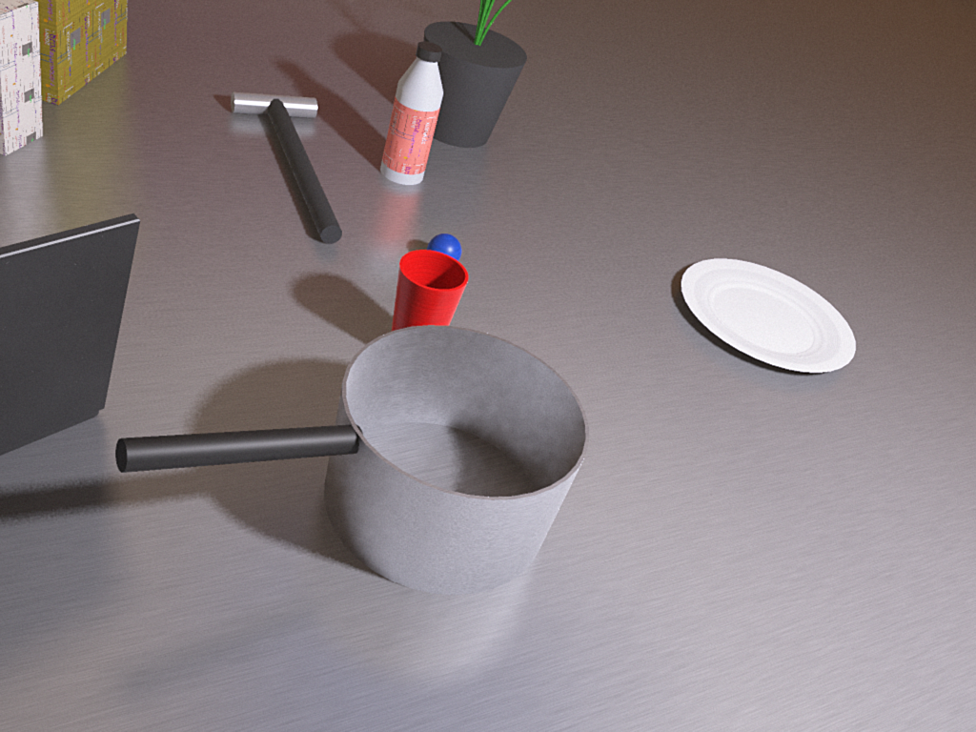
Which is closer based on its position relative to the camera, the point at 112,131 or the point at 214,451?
the point at 214,451

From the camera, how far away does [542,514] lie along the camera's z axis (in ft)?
2.389

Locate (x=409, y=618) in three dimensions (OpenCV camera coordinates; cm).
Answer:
(-6.0, 19.1, 72.6)

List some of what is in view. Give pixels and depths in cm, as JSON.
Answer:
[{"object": "plate", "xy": [768, 315], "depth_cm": 120.7}, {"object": "cup", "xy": [422, 298], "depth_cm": 89.2}]

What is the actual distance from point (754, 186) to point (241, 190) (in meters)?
0.816

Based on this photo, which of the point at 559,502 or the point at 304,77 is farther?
the point at 304,77

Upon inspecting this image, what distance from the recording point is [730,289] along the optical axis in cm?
123.4

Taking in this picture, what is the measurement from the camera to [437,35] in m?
1.303

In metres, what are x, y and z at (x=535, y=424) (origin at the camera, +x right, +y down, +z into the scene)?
(0.042, 0.052, 0.849)

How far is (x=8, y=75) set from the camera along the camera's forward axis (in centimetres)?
101.0

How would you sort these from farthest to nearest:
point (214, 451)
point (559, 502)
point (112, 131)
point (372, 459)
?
point (112, 131), point (559, 502), point (372, 459), point (214, 451)

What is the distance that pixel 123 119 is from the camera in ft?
3.874

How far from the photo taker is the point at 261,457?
2.144 feet

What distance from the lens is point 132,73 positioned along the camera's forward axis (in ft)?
4.190

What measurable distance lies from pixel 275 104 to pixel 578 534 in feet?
2.431

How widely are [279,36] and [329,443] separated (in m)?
1.011

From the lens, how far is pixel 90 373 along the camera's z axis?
2.450 feet

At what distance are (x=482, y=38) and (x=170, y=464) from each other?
885 mm
